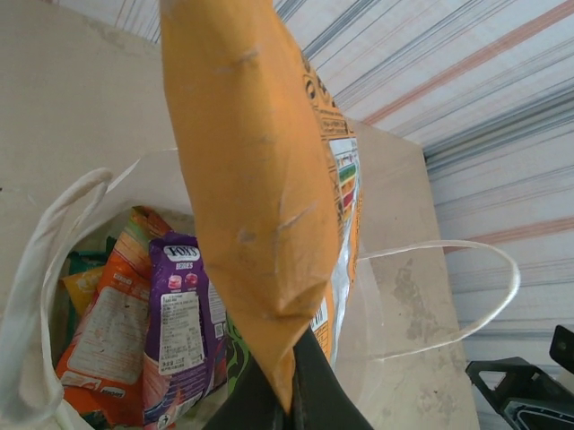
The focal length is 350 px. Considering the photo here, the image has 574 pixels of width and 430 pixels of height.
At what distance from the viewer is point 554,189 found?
0.762m

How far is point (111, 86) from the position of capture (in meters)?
0.446

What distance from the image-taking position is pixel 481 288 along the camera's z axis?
33.79 inches

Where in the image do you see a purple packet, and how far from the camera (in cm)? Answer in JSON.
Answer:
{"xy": [179, 313], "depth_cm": 27.6}

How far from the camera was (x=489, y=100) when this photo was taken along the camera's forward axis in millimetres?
751

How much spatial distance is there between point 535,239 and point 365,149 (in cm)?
43.7

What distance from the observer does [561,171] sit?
2.475 ft

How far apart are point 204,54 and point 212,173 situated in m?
0.023

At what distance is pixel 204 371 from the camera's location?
0.964 feet

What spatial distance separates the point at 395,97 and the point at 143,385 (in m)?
0.661

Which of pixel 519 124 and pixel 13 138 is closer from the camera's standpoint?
pixel 13 138

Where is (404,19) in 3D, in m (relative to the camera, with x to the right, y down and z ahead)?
(0.178, -0.284, 0.508)

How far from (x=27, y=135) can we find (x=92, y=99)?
8.8cm

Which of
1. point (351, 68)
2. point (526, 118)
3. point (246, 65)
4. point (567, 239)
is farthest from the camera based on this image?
point (526, 118)

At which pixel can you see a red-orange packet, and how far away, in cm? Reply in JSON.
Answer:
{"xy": [108, 322], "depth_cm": 26.5}

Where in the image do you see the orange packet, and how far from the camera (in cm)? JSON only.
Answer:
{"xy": [260, 197], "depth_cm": 7.0}

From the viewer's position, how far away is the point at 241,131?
69mm

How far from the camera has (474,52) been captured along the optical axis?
1.946 feet

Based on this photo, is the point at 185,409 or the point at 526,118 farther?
the point at 526,118

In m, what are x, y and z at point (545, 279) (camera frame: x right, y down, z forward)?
(0.576, 0.146, 0.759)
